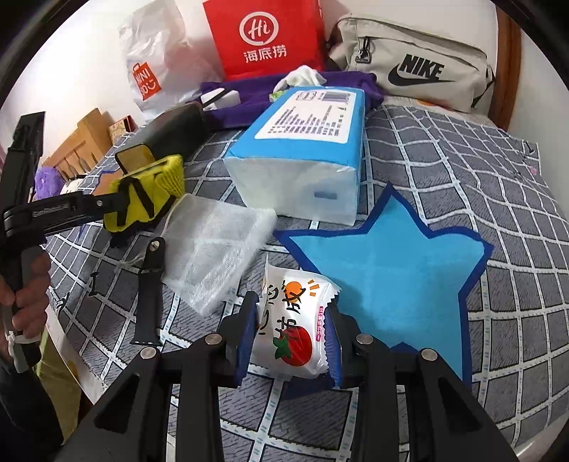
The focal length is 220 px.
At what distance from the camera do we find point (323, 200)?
0.141 metres

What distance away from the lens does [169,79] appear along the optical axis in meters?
0.329

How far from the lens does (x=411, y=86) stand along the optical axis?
11.42 inches

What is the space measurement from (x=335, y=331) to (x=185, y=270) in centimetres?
11.8

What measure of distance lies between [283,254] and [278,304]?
0.042 metres

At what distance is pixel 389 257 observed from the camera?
0.131 metres

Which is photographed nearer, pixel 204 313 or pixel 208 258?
pixel 204 313

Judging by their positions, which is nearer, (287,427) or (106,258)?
(287,427)

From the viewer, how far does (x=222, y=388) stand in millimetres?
100

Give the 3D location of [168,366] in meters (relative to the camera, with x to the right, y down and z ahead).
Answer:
(-0.044, 0.045, 0.061)

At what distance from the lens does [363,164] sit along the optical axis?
19.0cm

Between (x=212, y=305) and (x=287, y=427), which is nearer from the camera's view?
(x=287, y=427)

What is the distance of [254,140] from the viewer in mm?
139

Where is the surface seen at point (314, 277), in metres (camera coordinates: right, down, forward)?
(0.014, 0.019, 0.115)

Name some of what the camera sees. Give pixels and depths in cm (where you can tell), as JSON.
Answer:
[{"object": "white mesh bag", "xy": [217, 249]}, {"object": "blue star mat", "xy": [391, 270], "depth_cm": 12.5}, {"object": "black watch strap", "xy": [149, 294], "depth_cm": 14.2}, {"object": "blue tissue pack", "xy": [302, 150], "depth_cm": 12.4}]

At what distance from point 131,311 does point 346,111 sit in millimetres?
237

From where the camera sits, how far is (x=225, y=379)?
0.198ft

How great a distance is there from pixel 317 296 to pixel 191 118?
0.276m
